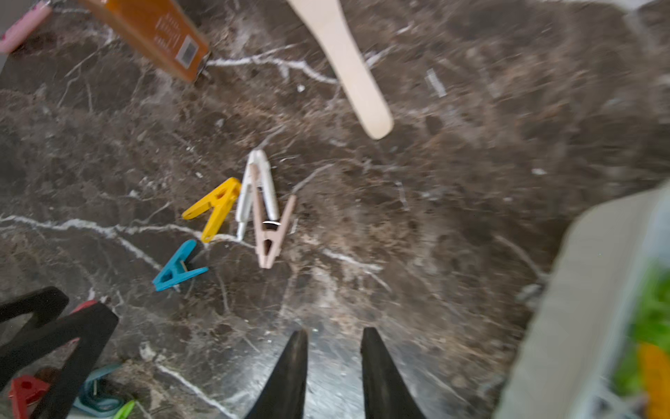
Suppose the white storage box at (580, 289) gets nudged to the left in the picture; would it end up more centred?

yes

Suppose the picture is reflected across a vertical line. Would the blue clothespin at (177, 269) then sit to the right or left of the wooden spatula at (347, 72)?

right

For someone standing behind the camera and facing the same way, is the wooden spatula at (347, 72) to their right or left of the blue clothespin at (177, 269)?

right

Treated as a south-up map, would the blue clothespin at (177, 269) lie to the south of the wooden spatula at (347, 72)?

no

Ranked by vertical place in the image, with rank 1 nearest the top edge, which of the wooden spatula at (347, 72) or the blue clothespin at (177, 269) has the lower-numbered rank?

the wooden spatula

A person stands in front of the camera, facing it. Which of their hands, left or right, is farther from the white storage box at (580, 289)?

right

